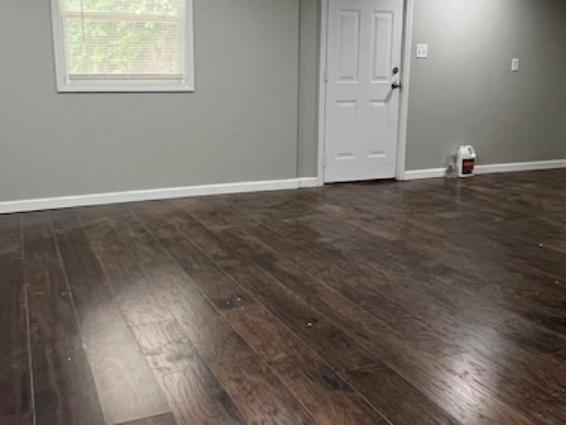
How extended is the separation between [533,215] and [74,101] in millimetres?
3662

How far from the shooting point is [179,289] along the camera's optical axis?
286 centimetres

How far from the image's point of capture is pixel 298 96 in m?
5.19

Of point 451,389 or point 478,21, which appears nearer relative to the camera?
point 451,389

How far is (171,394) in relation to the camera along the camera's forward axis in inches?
76.0

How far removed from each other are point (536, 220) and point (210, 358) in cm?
311

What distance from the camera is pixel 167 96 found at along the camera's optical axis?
469 centimetres

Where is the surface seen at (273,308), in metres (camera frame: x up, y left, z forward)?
(-0.44, 0.04, 2.64)

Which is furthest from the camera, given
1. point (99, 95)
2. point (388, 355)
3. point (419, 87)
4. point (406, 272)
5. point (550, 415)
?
point (419, 87)

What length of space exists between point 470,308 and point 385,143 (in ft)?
10.7

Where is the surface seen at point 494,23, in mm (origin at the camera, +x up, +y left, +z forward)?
(1972, -2199, 6010)

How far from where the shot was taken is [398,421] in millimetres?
1805

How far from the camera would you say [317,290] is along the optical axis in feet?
9.41

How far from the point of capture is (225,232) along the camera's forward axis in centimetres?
388

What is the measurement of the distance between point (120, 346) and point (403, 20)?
14.6 feet

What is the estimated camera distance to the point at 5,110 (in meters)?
4.21

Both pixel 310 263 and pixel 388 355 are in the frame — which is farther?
pixel 310 263

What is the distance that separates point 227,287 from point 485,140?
4325 mm

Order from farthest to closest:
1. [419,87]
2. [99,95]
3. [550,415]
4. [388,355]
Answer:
[419,87] → [99,95] → [388,355] → [550,415]

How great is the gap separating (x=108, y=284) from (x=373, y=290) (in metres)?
1.33

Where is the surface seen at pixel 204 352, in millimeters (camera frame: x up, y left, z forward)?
(-538, 303, 2224)

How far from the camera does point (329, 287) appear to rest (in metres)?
2.91
